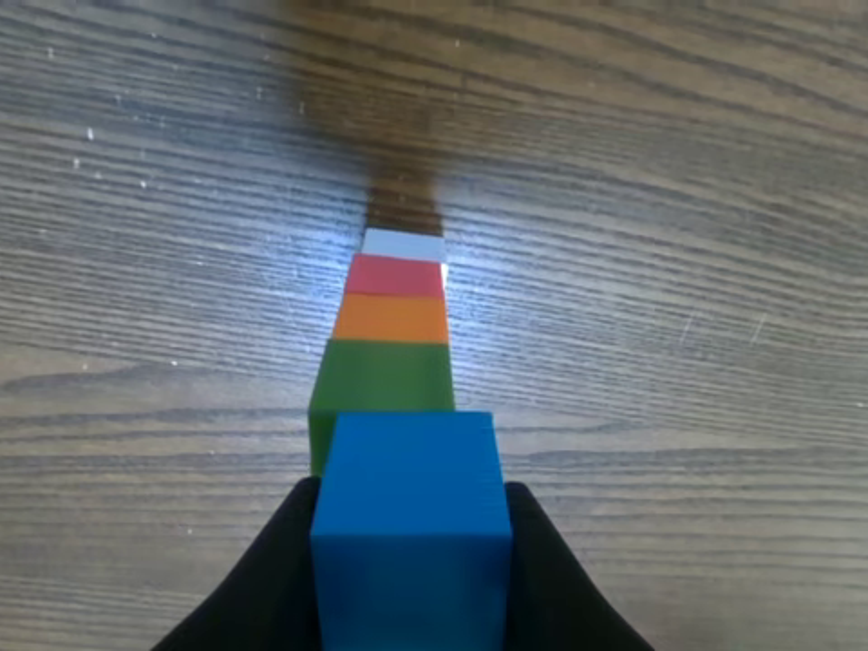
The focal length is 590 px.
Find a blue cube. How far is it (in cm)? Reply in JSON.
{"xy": [413, 525], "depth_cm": 7.6}
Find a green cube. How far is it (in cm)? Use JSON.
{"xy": [380, 377], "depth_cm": 11.5}
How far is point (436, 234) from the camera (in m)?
0.196
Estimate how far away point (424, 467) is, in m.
0.084
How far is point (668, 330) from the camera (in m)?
0.213
